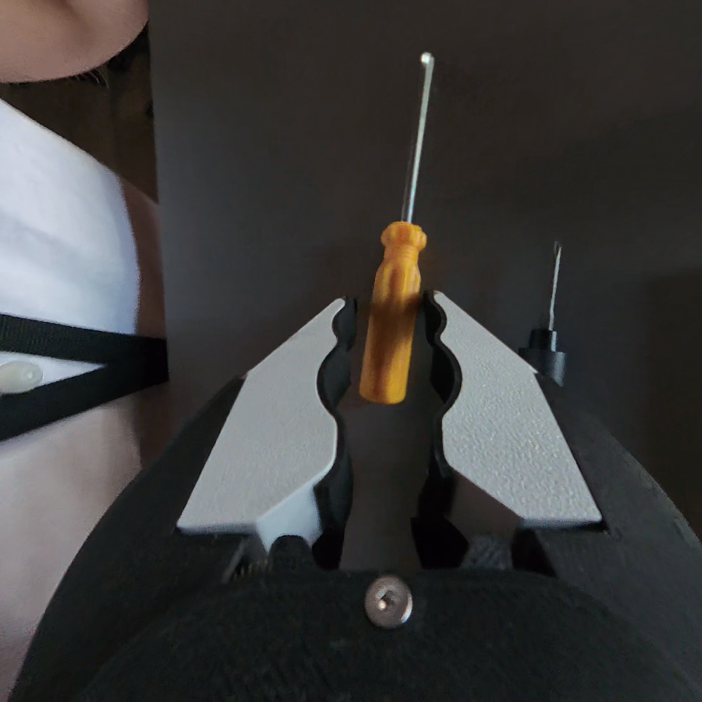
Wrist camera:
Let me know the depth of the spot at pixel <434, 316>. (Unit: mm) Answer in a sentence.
That's 123 mm.

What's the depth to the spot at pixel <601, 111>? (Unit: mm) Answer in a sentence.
The depth is 134 mm.

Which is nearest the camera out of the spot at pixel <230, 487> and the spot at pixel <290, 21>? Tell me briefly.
Going with the spot at pixel <230, 487>.

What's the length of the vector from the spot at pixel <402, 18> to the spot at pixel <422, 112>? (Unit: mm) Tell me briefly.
Just about 47 mm.

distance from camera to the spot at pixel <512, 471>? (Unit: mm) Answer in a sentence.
The depth is 70 mm.

